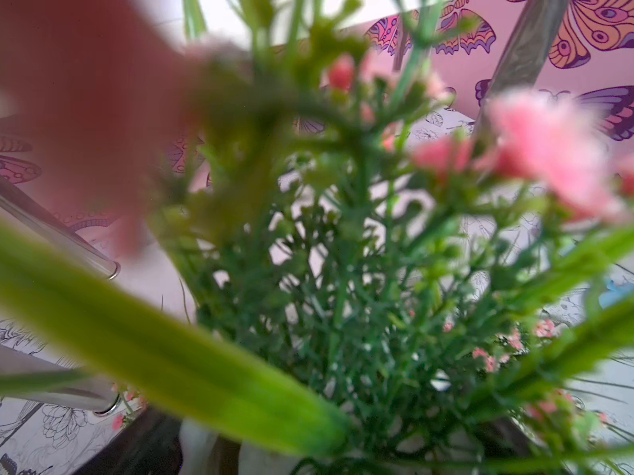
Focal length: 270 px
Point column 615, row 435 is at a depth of 29.2 centimetres.
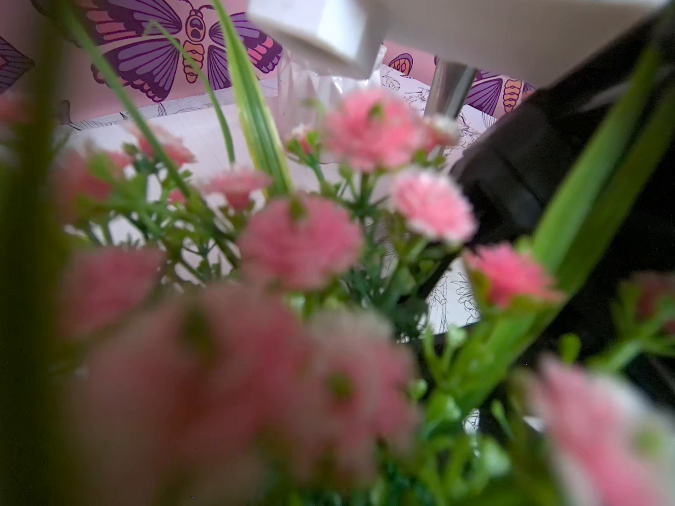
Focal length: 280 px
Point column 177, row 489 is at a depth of 3.9 centimetres.
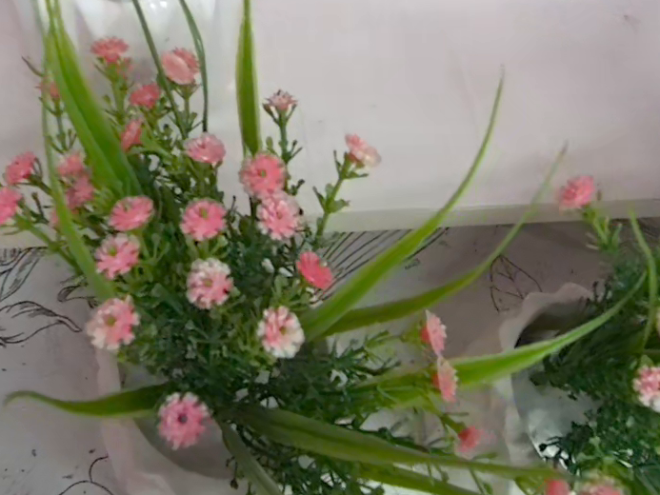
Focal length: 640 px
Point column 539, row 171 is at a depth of 29.3 centimetres.
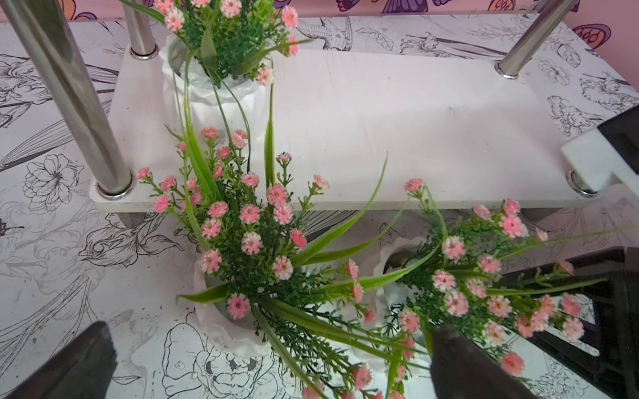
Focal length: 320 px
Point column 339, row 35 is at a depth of 51.1 centimetres.
